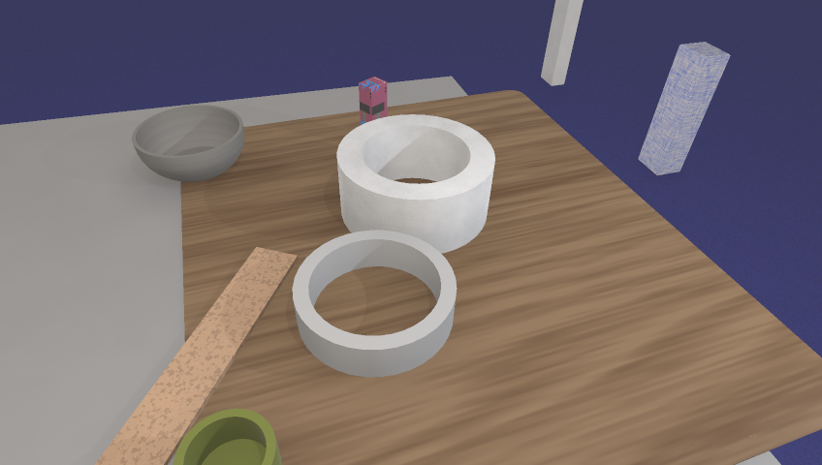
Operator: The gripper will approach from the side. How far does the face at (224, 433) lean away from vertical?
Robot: 1 degree
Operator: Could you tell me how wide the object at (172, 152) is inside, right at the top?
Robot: 7.7 cm
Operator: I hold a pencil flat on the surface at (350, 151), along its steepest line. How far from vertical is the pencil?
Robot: 90 degrees
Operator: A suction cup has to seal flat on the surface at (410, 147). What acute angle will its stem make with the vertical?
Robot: 90 degrees
